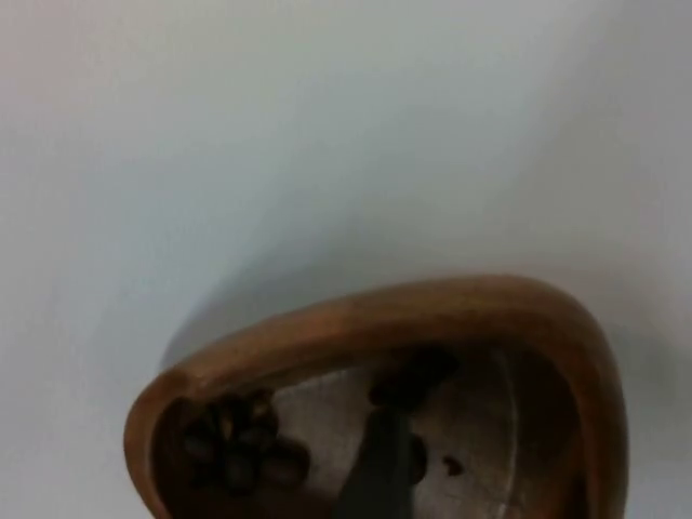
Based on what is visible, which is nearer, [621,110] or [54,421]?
[621,110]

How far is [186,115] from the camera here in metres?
0.138

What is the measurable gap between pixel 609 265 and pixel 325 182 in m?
0.059

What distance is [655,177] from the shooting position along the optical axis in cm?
13.0

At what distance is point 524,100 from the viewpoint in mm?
131

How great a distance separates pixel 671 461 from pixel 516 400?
0.039m

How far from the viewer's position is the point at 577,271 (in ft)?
0.437

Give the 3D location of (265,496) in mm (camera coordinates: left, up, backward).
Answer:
(16, -45, -136)

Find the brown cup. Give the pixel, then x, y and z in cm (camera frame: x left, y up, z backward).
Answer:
(433, 323), at (-1.5, -0.8, -11.4)

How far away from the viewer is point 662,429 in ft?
0.443

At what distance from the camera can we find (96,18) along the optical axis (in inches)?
5.43

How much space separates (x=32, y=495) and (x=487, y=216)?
0.120 m

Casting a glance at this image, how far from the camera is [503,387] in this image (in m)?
0.125

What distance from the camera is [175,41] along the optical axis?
13.7 centimetres

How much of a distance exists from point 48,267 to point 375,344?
0.255 feet

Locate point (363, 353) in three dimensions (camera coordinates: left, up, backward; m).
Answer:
(-0.004, -0.014, -0.123)

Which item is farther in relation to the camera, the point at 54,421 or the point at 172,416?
the point at 54,421
